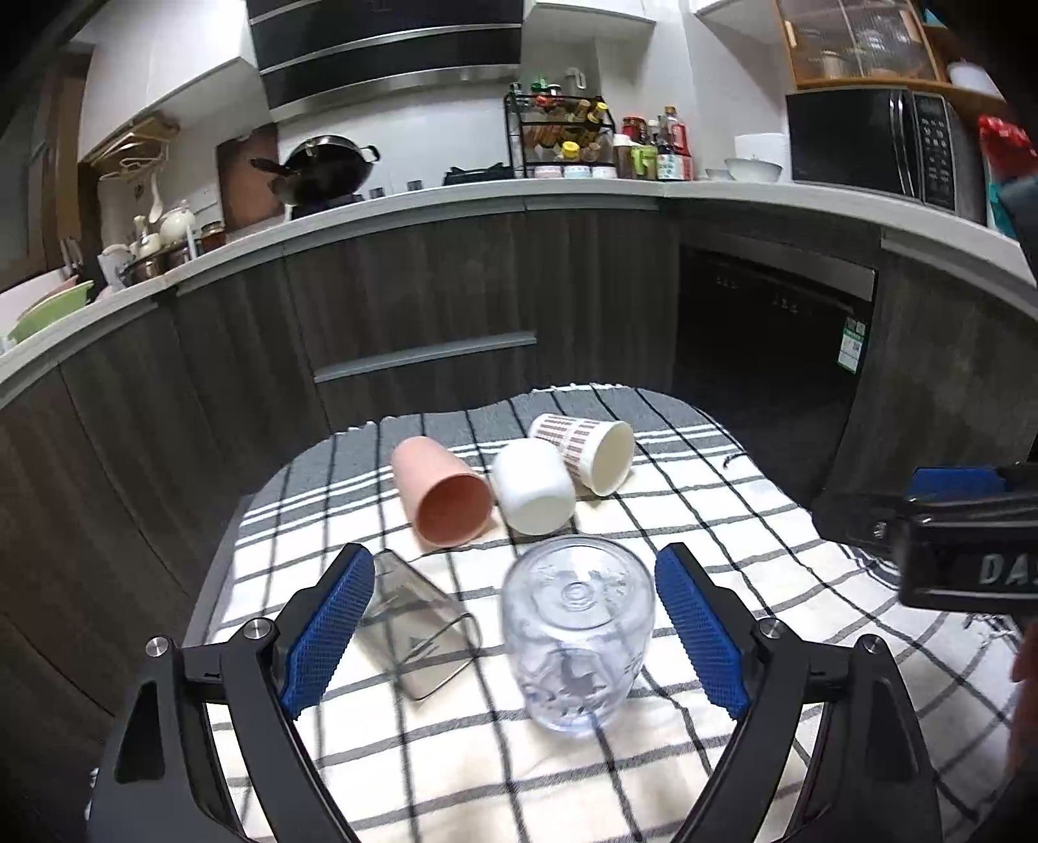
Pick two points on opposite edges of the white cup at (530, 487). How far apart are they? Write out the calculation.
Physical span: about 6.4 cm
Edges: (496, 499), (569, 474)
Span in pixels = sqrt((569 - 496)^2 + (499 - 474)^2) = 77 px
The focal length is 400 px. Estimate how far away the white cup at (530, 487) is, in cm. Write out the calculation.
Distance from the camera = focal length * physical span / span in pixels = 400 * 6.4 / 77 = 33.2 cm
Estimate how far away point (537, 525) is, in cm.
33.3
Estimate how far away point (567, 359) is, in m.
1.062
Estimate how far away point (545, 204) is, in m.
0.835
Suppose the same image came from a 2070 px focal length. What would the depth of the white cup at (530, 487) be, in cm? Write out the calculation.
Distance from the camera = focal length * physical span / span in pixels = 2070 * 6.4 / 77 = 172.1 cm
